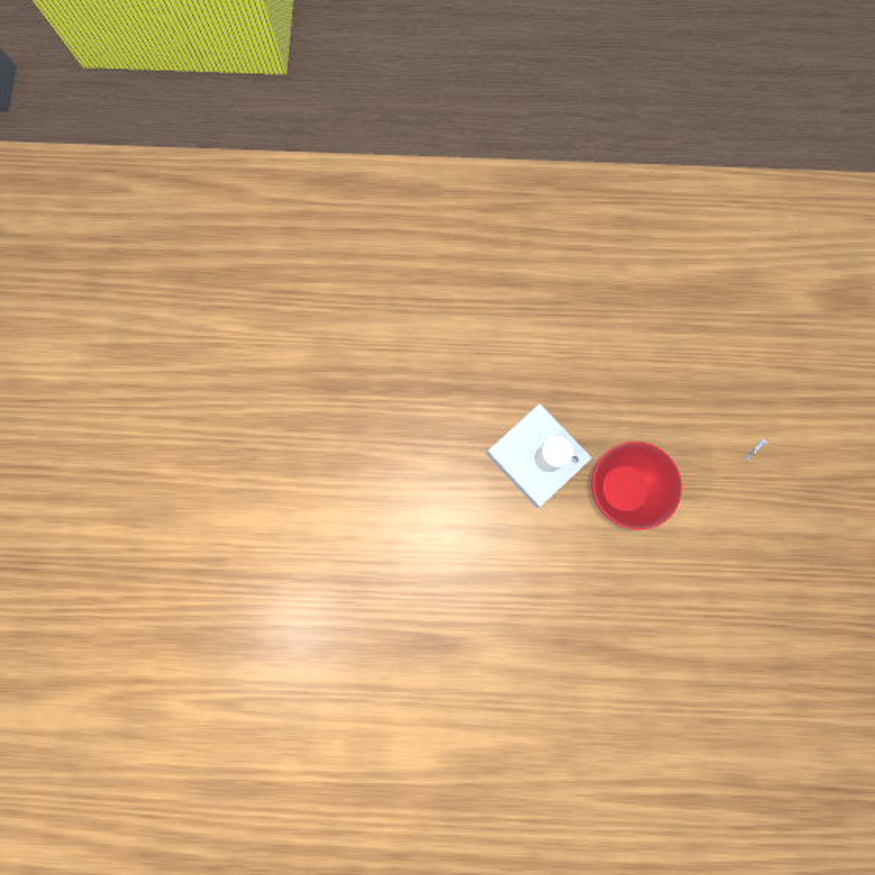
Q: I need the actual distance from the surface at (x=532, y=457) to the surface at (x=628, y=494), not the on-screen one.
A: 0.110m
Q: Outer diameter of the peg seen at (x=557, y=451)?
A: 0.029m
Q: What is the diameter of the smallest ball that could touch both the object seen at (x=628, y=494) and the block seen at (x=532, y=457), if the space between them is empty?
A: 0.007m
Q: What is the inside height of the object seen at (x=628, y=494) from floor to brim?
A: 0.039m
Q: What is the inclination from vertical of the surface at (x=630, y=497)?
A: 90°
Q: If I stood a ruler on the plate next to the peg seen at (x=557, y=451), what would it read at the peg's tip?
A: 0.048m
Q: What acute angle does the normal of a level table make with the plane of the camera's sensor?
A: 80°
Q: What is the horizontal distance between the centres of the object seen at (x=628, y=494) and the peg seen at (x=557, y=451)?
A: 0.087m
